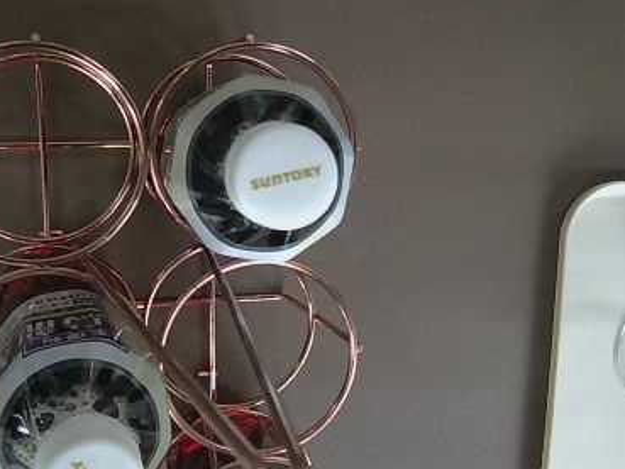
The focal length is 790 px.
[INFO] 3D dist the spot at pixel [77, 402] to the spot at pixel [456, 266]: 27.8 cm
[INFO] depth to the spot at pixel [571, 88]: 48.3 cm
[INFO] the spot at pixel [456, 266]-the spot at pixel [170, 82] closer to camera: The spot at pixel [170, 82]
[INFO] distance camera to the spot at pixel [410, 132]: 46.0 cm
